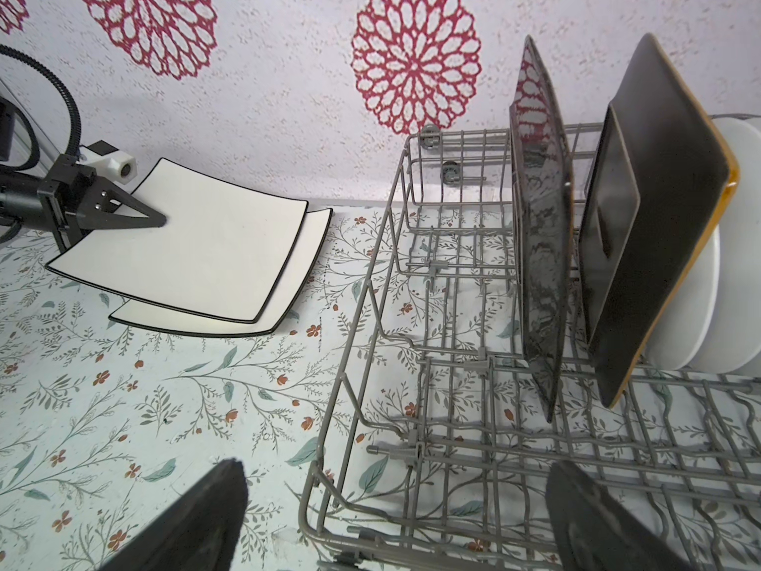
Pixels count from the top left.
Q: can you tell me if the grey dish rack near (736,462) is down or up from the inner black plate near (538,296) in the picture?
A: down
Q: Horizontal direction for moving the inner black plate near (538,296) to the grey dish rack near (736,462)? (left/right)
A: right
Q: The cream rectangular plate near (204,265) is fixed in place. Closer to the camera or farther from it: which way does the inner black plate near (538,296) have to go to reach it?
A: farther
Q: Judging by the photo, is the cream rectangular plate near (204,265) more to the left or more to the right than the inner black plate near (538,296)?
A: left
